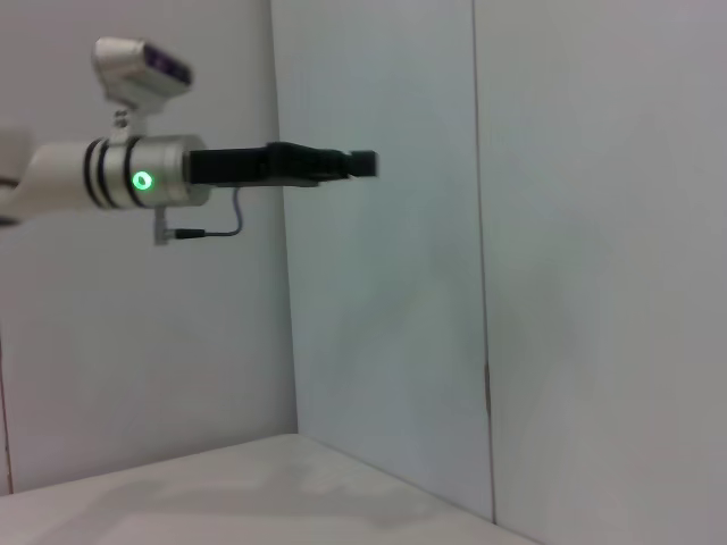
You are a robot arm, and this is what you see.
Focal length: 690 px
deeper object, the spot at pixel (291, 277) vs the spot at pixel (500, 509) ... spot at pixel (291, 277)
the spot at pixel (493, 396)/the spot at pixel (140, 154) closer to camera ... spot at pixel (140, 154)
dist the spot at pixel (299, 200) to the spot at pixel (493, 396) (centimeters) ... 40.8
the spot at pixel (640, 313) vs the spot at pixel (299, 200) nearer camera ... spot at pixel (640, 313)
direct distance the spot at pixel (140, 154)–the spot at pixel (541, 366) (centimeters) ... 35.9
